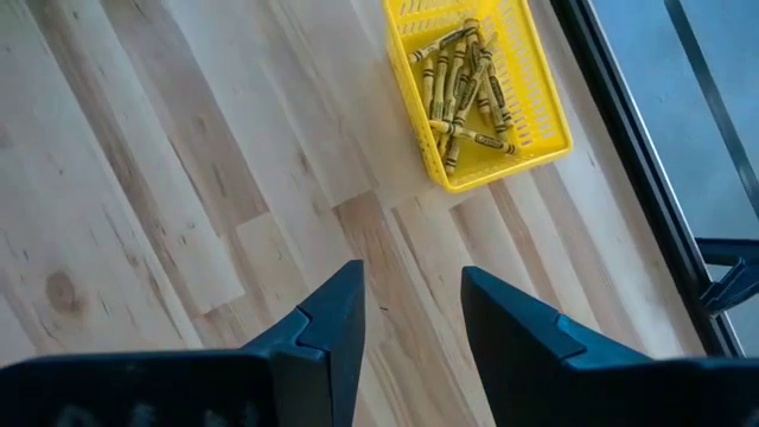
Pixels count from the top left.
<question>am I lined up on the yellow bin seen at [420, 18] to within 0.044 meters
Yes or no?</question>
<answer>No</answer>
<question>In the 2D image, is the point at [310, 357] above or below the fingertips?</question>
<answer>Below</answer>
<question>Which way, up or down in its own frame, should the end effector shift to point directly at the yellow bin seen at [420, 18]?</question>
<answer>up</answer>
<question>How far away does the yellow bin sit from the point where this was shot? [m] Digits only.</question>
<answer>0.308</answer>
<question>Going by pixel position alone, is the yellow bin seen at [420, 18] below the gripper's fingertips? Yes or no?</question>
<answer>No</answer>
